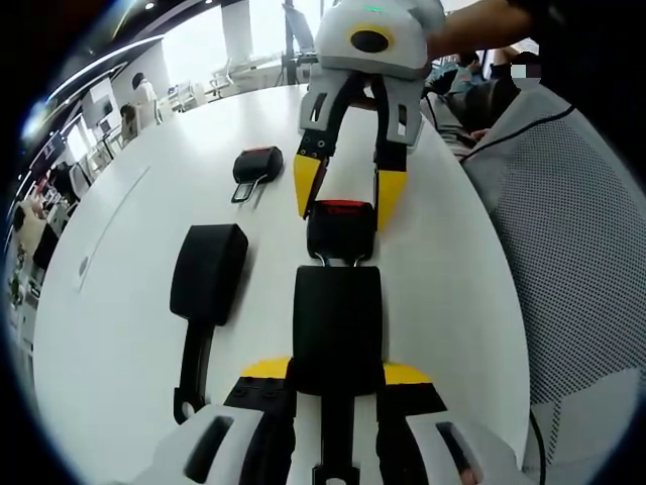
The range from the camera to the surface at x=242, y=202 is 0.198 metres.
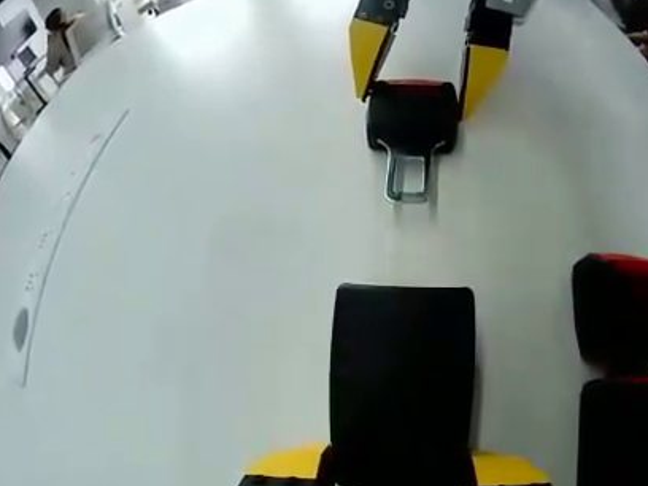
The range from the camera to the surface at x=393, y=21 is 0.153 metres.
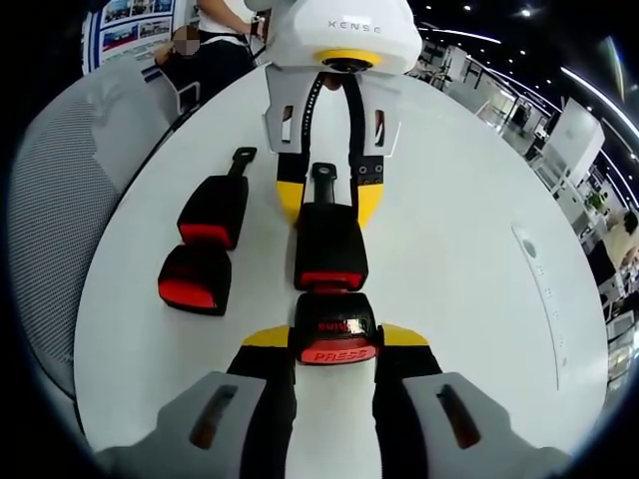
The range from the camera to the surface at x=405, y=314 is 0.157 metres.
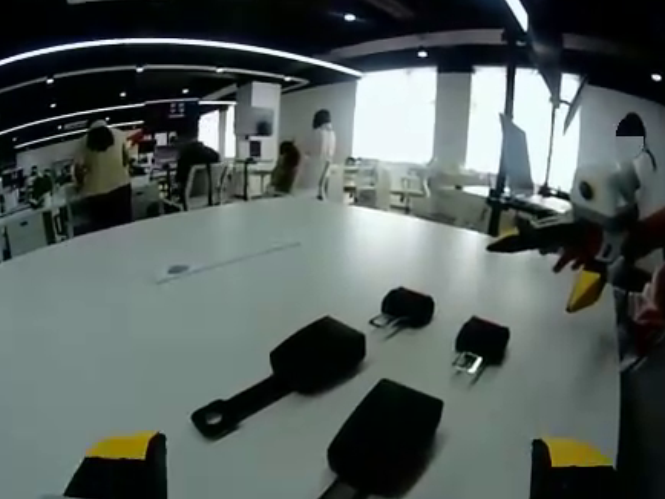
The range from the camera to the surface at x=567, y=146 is 2.885 metres.
